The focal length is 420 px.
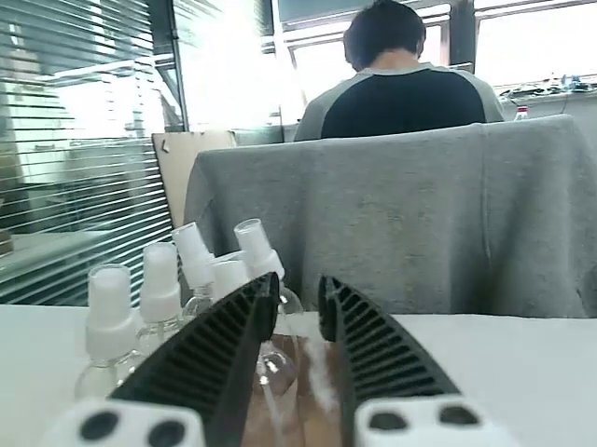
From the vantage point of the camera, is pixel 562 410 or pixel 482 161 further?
pixel 482 161

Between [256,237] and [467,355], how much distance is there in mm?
222

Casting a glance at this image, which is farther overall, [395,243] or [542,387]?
[395,243]

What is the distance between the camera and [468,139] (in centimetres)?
43.2

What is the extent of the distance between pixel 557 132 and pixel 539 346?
8.32 inches

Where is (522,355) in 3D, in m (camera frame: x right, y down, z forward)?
(0.183, 0.112, 0.358)

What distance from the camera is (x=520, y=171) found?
0.423m

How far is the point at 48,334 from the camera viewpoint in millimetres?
468

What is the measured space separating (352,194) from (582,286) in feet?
0.855

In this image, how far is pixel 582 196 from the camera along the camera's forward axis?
438 millimetres

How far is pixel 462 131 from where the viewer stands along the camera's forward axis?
17.14 inches

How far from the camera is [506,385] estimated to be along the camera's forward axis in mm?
322

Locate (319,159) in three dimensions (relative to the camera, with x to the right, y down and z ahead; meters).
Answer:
(0.014, -0.072, 0.470)

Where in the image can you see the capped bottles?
[113, 358]

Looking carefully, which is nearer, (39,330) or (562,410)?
(562,410)

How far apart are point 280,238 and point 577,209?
0.322m

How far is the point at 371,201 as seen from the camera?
1.502 feet

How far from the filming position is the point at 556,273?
0.434 m
